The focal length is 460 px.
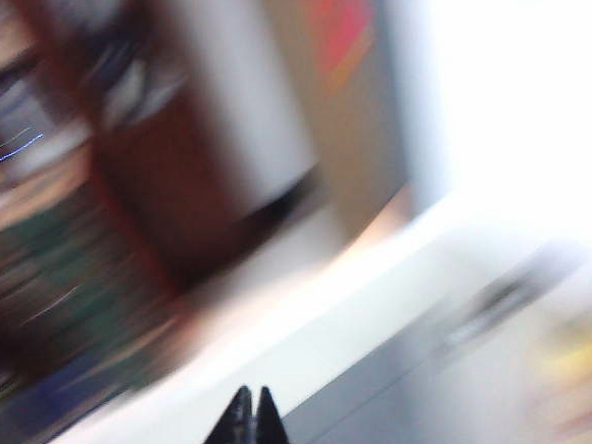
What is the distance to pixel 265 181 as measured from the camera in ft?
6.57

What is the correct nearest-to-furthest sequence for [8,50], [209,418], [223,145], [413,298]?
1. [209,418]
2. [413,298]
3. [8,50]
4. [223,145]

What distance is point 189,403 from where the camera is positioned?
0.31 meters

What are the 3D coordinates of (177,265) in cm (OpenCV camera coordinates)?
(-50.3, 18.6, 196.4)

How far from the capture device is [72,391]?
1516 millimetres

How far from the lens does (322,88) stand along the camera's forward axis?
1.54 m

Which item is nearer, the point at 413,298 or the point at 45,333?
the point at 413,298

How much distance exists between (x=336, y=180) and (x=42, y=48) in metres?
1.08

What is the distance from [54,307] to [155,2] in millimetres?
1093

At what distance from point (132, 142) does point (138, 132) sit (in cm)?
4.5

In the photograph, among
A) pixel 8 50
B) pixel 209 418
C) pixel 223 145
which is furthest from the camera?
pixel 223 145

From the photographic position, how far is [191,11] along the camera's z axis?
5.391ft

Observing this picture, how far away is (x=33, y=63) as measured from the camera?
1532 millimetres

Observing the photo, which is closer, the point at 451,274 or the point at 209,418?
the point at 209,418

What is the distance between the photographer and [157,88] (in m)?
1.70

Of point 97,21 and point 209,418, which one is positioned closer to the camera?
point 209,418

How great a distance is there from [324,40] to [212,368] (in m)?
1.34

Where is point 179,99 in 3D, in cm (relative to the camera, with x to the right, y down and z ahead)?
(-44.0, -46.2, 174.7)

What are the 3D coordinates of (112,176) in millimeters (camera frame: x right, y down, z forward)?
(-689, -173, 1748)

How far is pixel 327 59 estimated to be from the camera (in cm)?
150.3

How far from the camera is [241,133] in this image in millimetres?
1887

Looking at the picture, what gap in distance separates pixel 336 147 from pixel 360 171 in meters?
0.14

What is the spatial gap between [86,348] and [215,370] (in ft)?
5.00
